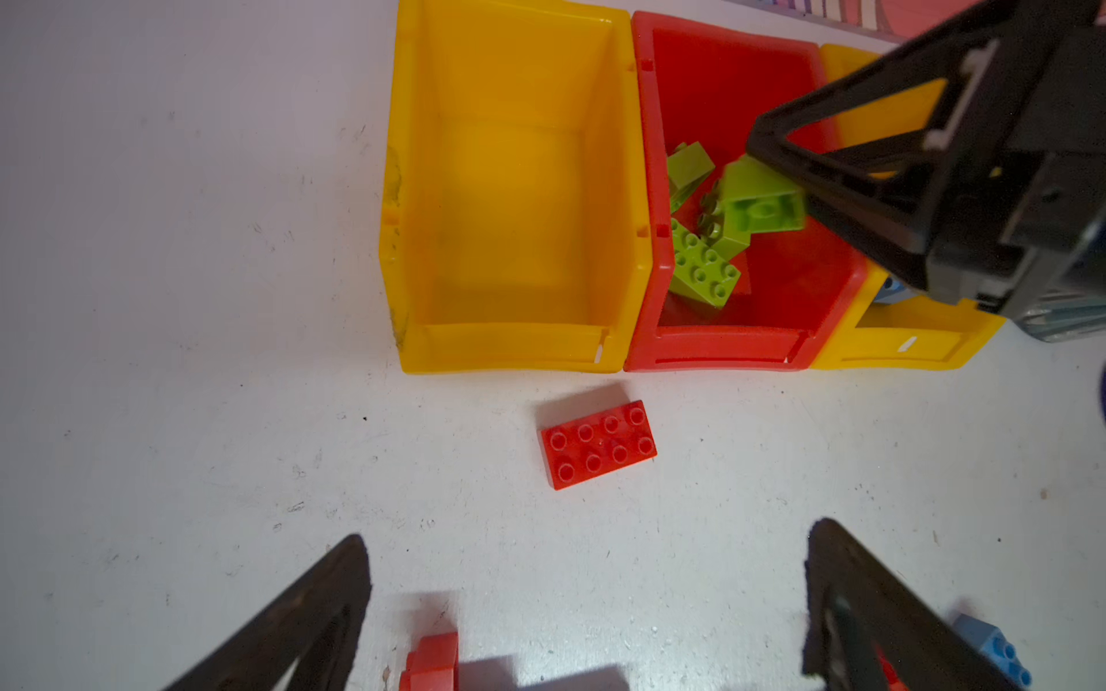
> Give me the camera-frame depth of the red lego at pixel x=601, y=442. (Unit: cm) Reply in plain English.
22.3 centimetres or so.
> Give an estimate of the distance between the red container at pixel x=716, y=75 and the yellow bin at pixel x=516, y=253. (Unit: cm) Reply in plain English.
I'd say 16.1 centimetres.
